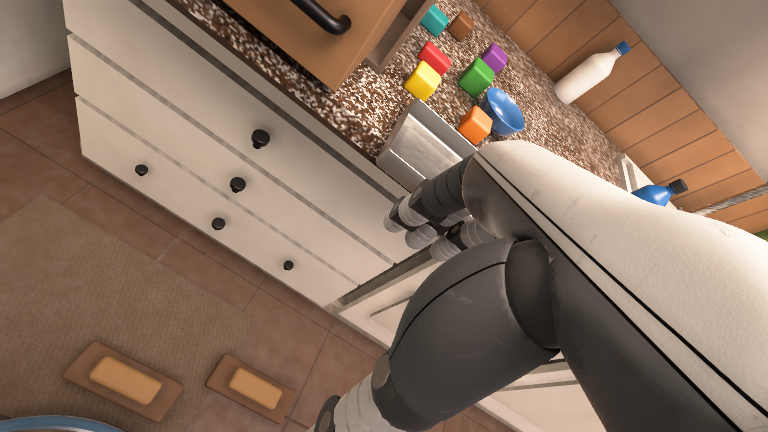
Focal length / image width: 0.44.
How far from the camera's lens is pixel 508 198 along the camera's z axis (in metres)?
0.121

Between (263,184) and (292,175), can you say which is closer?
(292,175)

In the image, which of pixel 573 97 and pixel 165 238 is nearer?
pixel 573 97

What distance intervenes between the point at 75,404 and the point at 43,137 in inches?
30.77

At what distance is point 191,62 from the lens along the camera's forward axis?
2.199 feet

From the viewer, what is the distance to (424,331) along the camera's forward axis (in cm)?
11.1

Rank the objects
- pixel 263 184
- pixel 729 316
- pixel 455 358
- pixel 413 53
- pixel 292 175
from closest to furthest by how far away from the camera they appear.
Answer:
pixel 729 316, pixel 455 358, pixel 413 53, pixel 292 175, pixel 263 184

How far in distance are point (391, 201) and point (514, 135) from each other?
29.1 centimetres

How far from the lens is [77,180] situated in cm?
106.6

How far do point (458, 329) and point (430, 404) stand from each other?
1.30 inches

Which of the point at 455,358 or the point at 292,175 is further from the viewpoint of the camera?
the point at 292,175

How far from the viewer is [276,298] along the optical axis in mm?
1242

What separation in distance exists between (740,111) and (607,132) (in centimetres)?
35.2

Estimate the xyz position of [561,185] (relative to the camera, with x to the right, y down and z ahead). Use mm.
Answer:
(53, -9, 106)

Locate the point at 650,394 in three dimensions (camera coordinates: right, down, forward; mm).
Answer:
(49, 33, 65)

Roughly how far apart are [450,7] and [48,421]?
1.266 metres

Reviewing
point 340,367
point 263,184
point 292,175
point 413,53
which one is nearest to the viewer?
point 413,53

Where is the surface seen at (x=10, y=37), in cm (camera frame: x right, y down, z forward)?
(-101.3, -48.4, 95.3)

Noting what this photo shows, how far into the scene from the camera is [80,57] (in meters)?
0.757

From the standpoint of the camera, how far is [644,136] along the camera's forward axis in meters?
1.073

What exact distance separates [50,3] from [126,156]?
0.489 meters

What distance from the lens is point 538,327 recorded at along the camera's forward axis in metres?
0.094

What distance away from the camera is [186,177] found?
950 mm
